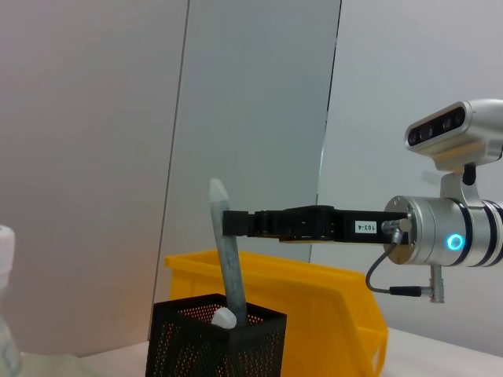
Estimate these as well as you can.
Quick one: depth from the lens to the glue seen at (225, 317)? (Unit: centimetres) 31.0 cm.
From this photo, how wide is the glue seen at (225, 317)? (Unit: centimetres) 1.5 cm.
